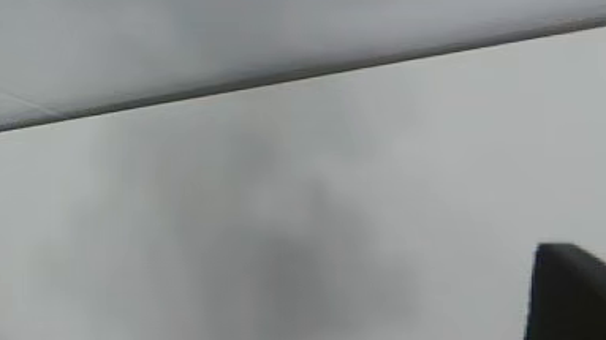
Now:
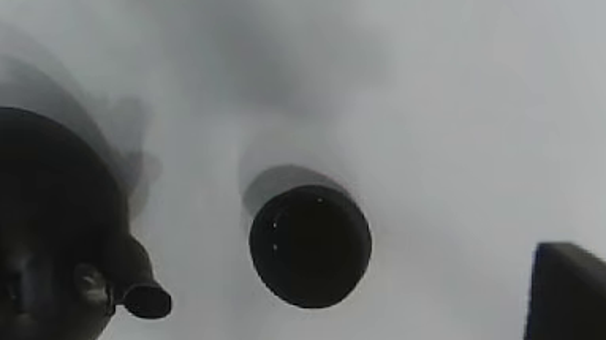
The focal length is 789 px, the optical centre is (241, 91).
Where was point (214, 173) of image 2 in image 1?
out of view
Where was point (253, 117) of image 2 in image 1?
out of view
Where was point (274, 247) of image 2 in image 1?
out of view
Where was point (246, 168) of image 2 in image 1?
out of view
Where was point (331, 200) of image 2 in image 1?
out of view
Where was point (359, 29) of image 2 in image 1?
out of view
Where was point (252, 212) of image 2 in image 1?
out of view
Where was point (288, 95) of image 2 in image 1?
out of view
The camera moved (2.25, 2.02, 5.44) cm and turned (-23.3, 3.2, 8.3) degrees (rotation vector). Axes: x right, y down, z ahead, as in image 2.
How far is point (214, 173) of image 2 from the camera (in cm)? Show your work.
In image 1: out of view, so can't triangulate
Estimated depth ≈ 34.1 cm
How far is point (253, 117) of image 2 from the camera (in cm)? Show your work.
In image 1: out of view, so can't triangulate
Estimated depth ≈ 33.6 cm
